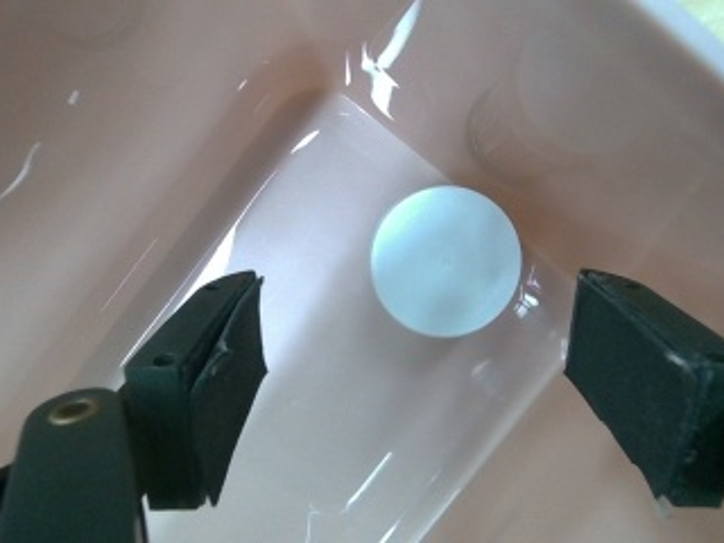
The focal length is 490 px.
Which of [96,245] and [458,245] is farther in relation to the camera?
[96,245]

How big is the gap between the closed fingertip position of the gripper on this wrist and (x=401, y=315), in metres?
0.02

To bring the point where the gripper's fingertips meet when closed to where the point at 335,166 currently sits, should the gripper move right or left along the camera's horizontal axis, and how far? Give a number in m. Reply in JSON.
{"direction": "left", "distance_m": 0.021}

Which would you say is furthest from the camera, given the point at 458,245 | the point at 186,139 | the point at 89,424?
the point at 186,139

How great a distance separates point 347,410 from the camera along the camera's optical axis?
0.19m

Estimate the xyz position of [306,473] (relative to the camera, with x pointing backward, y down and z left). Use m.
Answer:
(-0.190, 0.079, 0.021)

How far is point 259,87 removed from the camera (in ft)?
0.58

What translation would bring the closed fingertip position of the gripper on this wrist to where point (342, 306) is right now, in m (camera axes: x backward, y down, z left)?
(-0.072, 0.006, 0.018)

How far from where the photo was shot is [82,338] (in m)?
0.18

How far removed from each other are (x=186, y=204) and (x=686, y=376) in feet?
0.53

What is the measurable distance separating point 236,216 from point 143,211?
3.3cm

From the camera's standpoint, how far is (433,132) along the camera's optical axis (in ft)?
0.57

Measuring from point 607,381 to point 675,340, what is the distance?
19mm

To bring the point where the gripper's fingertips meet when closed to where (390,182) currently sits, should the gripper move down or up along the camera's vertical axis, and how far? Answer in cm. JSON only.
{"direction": "up", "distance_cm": 4.1}

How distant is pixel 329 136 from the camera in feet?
0.59

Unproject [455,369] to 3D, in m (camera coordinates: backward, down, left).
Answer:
(-0.188, 0.038, -0.036)

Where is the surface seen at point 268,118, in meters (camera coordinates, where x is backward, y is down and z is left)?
(-0.179, -0.056, 0.034)

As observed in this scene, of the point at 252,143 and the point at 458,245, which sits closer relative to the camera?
the point at 458,245

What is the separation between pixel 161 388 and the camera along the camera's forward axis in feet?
0.22

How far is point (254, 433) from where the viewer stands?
0.19 metres

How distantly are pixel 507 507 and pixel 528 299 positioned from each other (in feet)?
0.28

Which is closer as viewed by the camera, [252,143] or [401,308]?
[401,308]

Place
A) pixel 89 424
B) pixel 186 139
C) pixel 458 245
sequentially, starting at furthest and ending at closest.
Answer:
1. pixel 186 139
2. pixel 458 245
3. pixel 89 424

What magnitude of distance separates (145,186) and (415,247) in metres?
0.10

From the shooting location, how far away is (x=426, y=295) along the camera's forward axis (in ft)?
0.42

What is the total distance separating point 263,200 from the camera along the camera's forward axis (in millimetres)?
182

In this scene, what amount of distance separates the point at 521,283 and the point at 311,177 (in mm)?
89
